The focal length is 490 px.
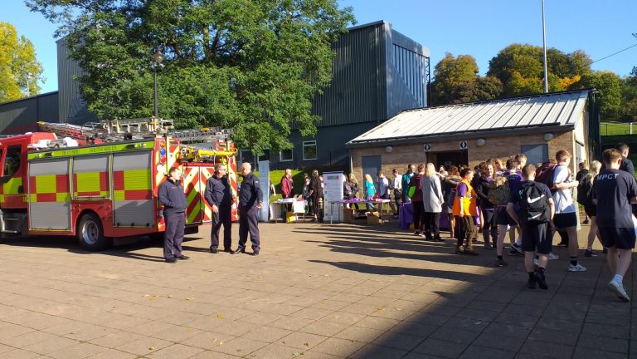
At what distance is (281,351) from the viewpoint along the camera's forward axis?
447 cm

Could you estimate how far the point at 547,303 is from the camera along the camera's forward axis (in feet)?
18.6

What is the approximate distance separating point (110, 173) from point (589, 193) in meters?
9.50

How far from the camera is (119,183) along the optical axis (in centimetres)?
1040

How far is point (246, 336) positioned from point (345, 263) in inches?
154

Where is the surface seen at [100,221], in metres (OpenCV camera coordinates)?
(-4.85, 0.93, 10.83)

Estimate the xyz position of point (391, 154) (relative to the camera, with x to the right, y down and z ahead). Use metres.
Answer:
(3.17, -1.06, 21.02)

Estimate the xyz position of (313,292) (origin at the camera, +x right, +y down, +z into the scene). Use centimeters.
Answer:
(-6, 154, 660)

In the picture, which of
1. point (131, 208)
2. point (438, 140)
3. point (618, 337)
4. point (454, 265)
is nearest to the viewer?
point (618, 337)

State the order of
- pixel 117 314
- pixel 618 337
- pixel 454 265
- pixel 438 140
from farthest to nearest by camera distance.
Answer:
1. pixel 438 140
2. pixel 454 265
3. pixel 117 314
4. pixel 618 337

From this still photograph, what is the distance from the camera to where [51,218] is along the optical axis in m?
11.6

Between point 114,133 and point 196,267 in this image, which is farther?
point 114,133

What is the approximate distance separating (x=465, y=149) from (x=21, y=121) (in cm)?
3858

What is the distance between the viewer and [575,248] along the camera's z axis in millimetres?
7340

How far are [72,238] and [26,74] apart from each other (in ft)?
145

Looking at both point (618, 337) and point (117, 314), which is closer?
point (618, 337)

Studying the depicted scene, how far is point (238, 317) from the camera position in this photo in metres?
5.60

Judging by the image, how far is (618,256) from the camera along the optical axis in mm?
5914

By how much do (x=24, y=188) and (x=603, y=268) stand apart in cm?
1265

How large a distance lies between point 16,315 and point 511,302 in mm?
6008

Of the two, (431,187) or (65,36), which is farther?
(65,36)

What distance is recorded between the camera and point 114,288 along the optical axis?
7.27 m

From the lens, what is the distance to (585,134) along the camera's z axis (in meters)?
22.2
